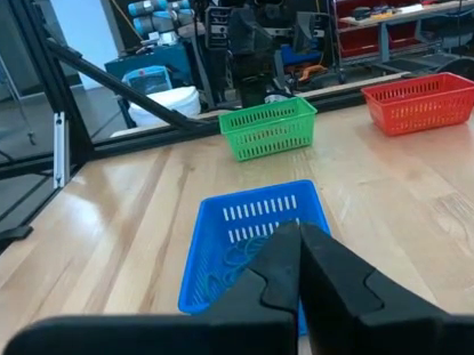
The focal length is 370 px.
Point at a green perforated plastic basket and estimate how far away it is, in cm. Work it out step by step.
Pixel: (267, 129)
Endpoints: (227, 138), (313, 118)
Apparent span = sqrt((313 - 227)^2 + (138 - 118)^2) = 88 px
Real span ≈ 13.5 cm
Depth = focal length * real span / apparent span = 370 * 13.5 / 88 = 56.8 cm
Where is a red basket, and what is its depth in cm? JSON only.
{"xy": [422, 103], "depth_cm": 53.9}
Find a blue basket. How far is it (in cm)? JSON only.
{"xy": [239, 216], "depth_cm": 37.7}
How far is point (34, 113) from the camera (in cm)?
473.5
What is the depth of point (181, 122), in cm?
72.8
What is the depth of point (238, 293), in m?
0.06
